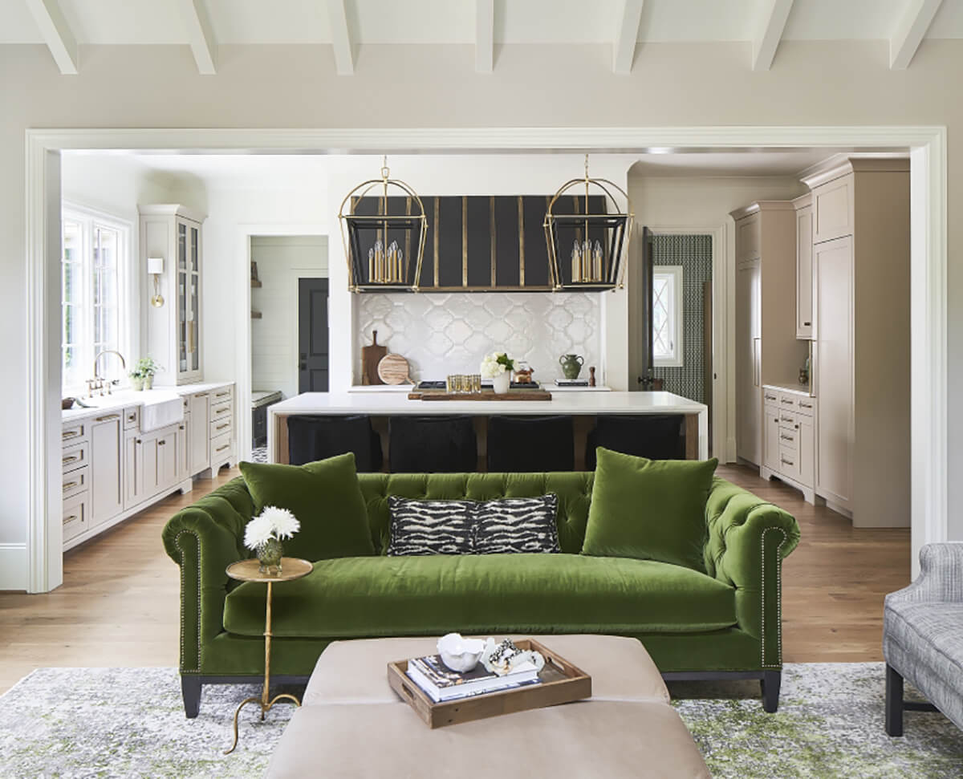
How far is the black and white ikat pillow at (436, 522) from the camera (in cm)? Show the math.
Edge pixels: (388, 525), (474, 525)
Actual span ≈ 34.5 cm
Apparent span = 474 - 388 = 86 px
Focal length ≈ 900 px
Distance = focal length × actual span / apparent span = 900 × 34.5 / 86 = 361.0 cm
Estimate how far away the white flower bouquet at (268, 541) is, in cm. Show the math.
Edge pixels: (289, 510), (260, 571)
Actual span ≈ 21.4 cm
Apparent span = √((289 - 260)² + (571 - 510)²) = 68 px
Distance = focal length × actual span / apparent span = 900 × 21.4 / 68 = 283.2 cm
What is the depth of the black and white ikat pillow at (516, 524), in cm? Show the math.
Edge pixels: (473, 524), (557, 524)
Actual span ≈ 33.8 cm
Apparent span = 557 - 473 = 84 px
Distance = focal length × actual span / apparent span = 900 × 33.8 / 84 = 362.1 cm
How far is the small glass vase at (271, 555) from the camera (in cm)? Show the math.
Edge pixels: (272, 538), (272, 577)
Actual span ≈ 12.5 cm
Apparent span = 577 - 538 = 39 px
Distance = focal length × actual span / apparent span = 900 × 12.5 / 39 = 288.5 cm
